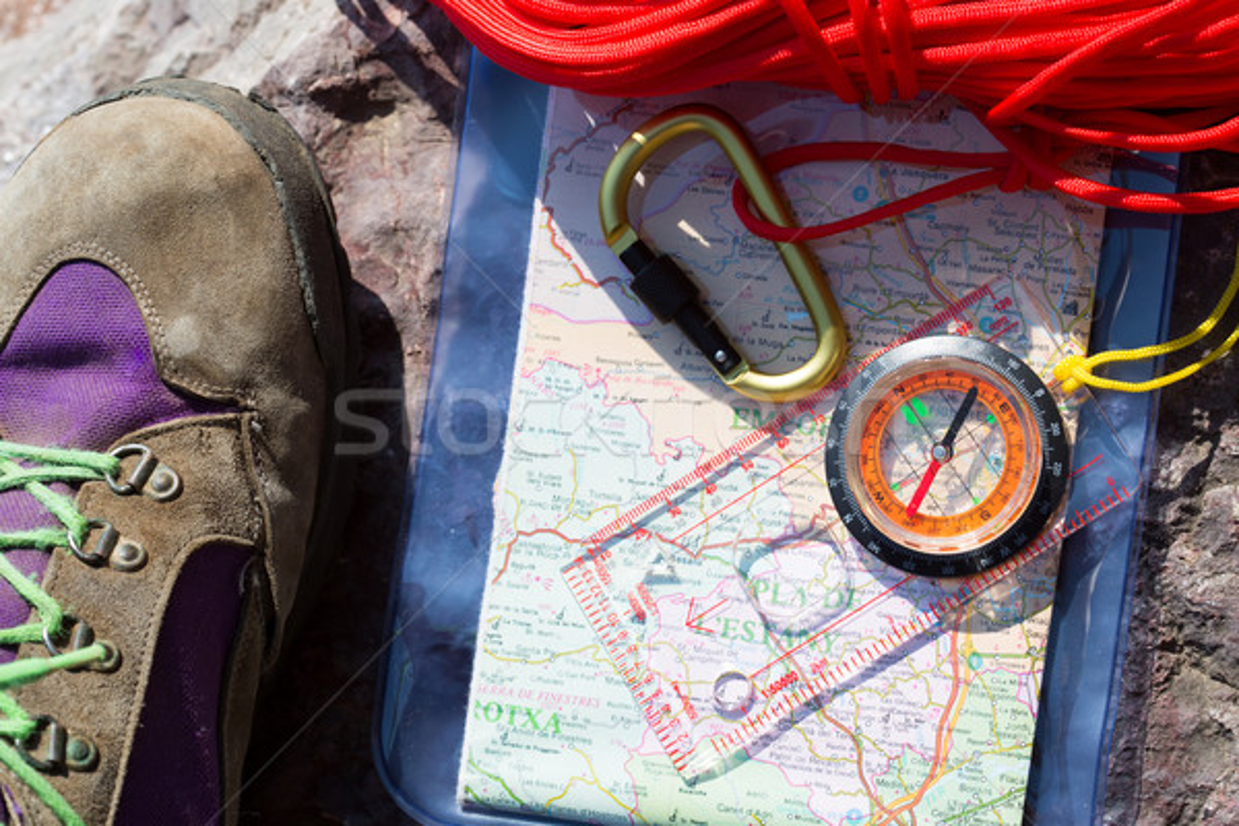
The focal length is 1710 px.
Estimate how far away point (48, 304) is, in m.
0.403
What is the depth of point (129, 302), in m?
0.402
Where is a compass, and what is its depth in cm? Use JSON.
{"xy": [946, 457], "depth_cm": 40.9}
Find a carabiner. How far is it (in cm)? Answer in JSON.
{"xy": [680, 286], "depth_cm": 41.4}
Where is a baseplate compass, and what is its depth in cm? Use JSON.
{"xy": [816, 579], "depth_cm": 42.1}
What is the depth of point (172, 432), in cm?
39.9
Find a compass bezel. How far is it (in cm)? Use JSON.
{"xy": [994, 372], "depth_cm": 40.9}
